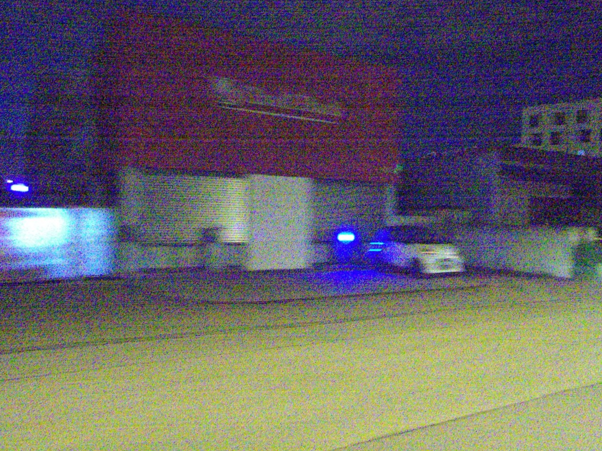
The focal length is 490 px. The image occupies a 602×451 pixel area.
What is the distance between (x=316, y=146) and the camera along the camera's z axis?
54.8ft

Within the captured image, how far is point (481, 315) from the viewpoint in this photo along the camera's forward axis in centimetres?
847

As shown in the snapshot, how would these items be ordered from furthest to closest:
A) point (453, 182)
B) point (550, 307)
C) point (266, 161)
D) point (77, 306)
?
point (453, 182)
point (266, 161)
point (550, 307)
point (77, 306)

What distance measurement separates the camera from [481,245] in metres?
18.9

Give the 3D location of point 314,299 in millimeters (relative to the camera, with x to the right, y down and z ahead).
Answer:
(265, 1458, 9895)

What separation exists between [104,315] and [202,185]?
7.46 meters

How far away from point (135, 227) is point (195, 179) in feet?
7.44

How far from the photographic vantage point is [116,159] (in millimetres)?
13454

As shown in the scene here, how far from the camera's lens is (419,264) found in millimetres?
14717

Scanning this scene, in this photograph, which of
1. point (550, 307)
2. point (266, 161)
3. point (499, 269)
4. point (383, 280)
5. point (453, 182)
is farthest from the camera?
point (453, 182)

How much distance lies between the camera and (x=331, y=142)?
17.0 meters

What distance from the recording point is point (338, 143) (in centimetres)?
1720

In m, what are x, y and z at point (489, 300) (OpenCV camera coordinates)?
(3.95, 1.51, 10.23)

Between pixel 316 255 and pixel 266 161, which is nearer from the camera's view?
pixel 266 161

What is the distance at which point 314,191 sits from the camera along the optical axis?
1705cm

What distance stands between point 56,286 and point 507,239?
49.0 feet

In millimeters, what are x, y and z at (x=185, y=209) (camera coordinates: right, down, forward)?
(-3480, -455, 14614)

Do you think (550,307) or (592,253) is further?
(592,253)

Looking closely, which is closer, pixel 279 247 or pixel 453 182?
pixel 279 247

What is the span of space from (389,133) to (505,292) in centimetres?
847

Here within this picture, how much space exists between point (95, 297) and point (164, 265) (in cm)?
482

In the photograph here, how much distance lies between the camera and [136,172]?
13.8 metres

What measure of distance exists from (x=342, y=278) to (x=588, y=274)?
831 cm
